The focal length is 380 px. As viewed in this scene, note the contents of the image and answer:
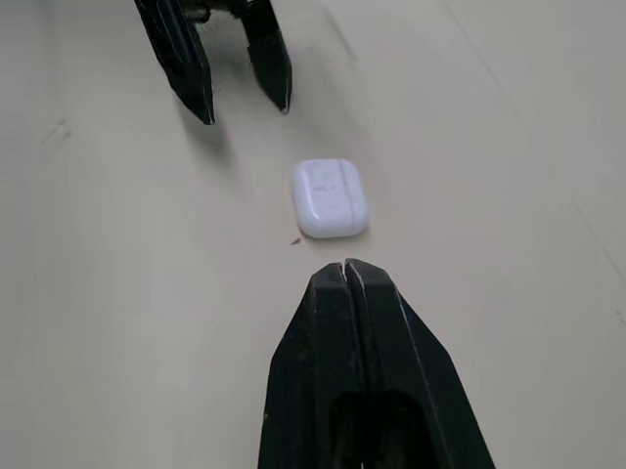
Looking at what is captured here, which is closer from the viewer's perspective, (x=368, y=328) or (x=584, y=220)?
(x=368, y=328)

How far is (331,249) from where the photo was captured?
0.231 meters

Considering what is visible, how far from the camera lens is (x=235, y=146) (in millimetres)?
248

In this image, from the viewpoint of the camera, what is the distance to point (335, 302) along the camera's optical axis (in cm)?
7.2

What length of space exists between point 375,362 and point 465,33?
38.1 centimetres

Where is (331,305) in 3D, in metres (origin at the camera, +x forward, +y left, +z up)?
(0.072, -0.003, -0.013)

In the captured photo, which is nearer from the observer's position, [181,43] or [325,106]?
[181,43]

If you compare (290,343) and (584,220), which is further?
(584,220)

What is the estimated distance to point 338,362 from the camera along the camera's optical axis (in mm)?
62

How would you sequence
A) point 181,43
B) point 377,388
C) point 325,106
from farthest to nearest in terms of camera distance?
point 325,106
point 181,43
point 377,388

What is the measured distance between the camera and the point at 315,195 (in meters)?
0.227

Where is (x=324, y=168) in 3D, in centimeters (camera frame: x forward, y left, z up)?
(23.7, -0.6, 4.2)

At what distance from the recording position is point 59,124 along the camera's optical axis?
0.753 feet

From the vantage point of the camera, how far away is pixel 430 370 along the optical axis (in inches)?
2.45

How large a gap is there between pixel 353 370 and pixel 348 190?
0.180 meters

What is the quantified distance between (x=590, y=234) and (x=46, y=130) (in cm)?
37.2

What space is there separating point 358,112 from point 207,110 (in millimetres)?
120

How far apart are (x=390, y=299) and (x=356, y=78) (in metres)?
0.261

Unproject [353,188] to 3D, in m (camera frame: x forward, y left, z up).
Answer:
(0.235, -0.024, 0.030)

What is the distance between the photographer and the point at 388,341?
0.064 meters

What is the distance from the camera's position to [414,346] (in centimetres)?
6.4

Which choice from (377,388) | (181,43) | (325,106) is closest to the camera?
(377,388)

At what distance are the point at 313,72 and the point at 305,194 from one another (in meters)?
0.116
